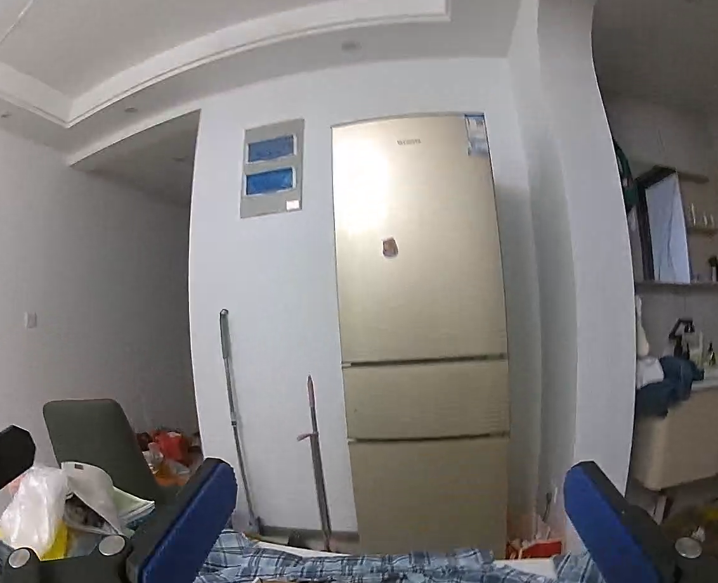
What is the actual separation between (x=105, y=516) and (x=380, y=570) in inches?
17.04

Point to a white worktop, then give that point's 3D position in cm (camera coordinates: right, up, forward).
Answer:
(532, 565), at (24.0, -38.1, 40.7)

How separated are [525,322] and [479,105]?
1.10 meters

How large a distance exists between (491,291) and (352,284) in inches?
17.01

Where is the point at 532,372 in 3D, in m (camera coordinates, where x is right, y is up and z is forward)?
(0.773, -0.347, 1.591)

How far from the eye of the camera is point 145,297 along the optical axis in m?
3.17

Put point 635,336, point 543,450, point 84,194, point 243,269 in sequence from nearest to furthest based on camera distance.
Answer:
point 635,336 → point 543,450 → point 243,269 → point 84,194

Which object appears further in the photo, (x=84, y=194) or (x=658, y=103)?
(x=84, y=194)

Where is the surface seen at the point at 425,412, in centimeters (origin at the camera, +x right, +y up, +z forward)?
(20.6, -37.5, 115.5)

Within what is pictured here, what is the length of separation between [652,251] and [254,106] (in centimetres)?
223.2

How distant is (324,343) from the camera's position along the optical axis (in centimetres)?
175.8

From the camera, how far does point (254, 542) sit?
522 mm

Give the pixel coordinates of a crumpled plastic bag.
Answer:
(34, 507)

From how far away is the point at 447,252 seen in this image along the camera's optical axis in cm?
118.3

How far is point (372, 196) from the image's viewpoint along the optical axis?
124.3cm

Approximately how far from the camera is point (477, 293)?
1.16 metres

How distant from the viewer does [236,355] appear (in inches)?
72.47

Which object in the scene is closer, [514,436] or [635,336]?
[635,336]

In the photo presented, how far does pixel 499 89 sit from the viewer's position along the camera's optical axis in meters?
1.73
